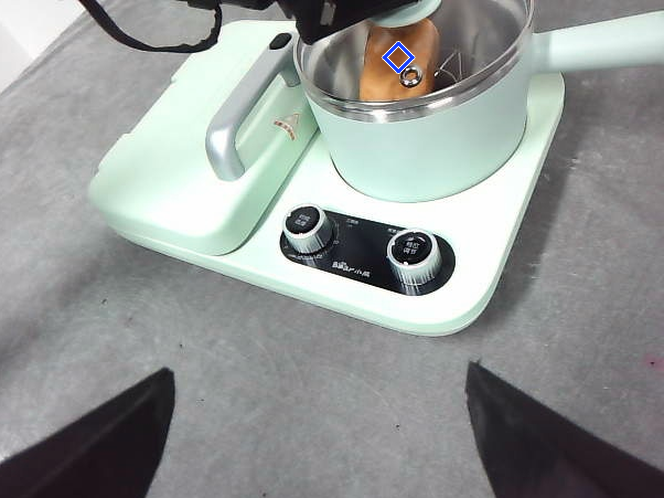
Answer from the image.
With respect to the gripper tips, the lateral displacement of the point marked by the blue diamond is 51mm to the right.
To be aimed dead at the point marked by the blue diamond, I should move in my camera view up.
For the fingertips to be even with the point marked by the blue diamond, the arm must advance 251mm.
